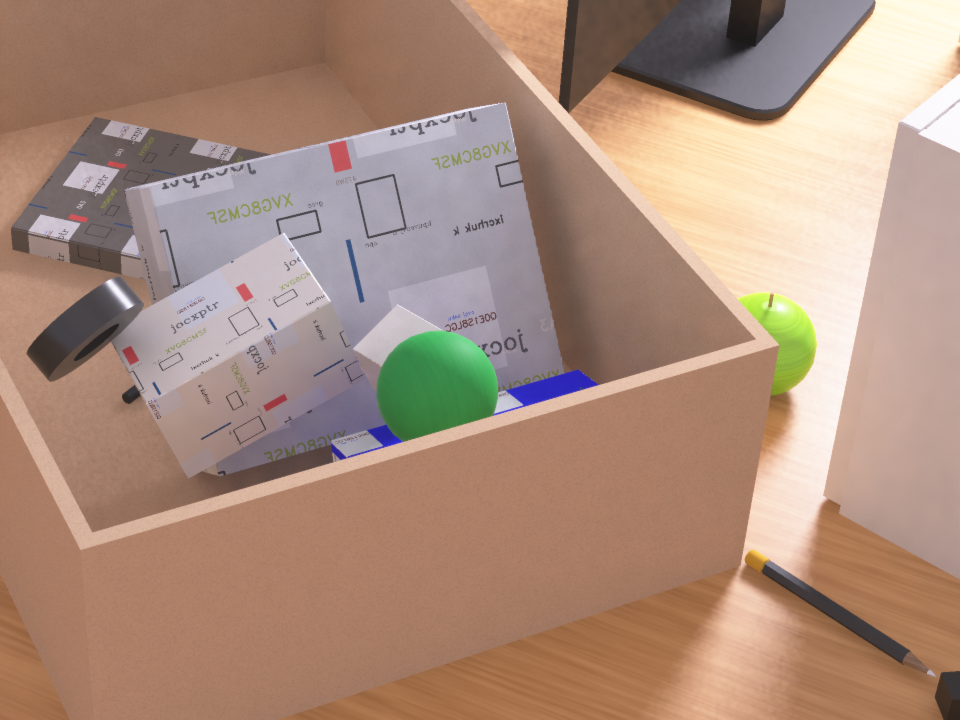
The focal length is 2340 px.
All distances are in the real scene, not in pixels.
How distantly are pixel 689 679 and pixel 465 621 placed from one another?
13.2cm

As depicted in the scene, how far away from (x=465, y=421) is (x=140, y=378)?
0.608 feet

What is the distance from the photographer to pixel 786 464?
4.789 feet

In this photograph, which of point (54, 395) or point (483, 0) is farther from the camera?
point (483, 0)

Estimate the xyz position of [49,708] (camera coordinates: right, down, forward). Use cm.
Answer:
(-23.5, 19.0, 127.4)

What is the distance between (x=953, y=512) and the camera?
1.366m

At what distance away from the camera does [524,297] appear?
56.82 inches

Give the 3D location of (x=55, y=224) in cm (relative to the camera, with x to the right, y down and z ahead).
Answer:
(-28.6, -9.1, 157.4)

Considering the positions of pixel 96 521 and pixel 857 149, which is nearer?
pixel 96 521

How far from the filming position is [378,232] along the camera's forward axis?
4.605 ft

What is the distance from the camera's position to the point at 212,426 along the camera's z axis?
1314mm

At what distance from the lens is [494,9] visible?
73.14 inches

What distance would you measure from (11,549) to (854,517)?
503 millimetres

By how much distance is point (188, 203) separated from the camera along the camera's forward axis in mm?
1356

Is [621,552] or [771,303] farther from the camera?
[771,303]

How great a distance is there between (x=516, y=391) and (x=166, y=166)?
1.304 feet

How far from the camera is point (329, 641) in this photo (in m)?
1.256

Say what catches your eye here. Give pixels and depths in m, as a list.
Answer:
- ball (435, 385): 1.248 m
